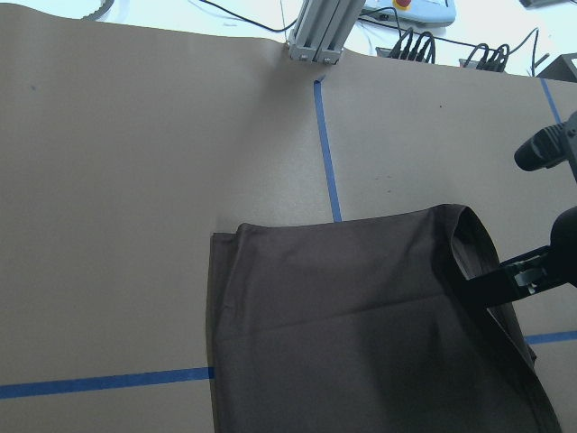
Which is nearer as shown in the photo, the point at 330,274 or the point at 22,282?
the point at 22,282

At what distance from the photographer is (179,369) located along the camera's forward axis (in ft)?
1.220

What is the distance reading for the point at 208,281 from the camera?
1.340 feet

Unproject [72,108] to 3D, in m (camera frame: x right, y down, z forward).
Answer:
(-0.228, -0.116, 0.441)

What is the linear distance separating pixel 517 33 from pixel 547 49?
7.4 cm

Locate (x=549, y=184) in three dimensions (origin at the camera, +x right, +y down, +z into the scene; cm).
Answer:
(36.6, -4.8, 58.7)

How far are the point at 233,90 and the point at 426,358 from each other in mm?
372

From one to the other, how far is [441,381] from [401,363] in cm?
4.7

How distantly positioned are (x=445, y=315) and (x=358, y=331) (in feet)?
0.350

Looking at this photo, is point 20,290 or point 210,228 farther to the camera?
point 210,228

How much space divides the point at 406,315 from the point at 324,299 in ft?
0.304

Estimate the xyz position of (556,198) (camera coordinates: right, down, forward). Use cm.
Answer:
(37.2, -2.9, 58.0)

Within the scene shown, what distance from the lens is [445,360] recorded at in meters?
0.439

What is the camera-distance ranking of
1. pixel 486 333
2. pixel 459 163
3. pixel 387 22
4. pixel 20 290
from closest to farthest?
pixel 20 290 → pixel 486 333 → pixel 459 163 → pixel 387 22

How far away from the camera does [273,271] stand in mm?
427

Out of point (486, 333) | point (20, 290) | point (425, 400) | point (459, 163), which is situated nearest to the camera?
point (20, 290)

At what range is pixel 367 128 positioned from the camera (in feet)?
1.769

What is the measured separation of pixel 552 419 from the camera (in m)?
0.439

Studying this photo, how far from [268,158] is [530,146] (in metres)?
0.262

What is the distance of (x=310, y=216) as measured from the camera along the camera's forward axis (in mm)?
468

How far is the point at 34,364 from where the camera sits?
344 mm

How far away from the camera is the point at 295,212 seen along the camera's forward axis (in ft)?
1.525

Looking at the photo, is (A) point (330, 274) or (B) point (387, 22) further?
(B) point (387, 22)
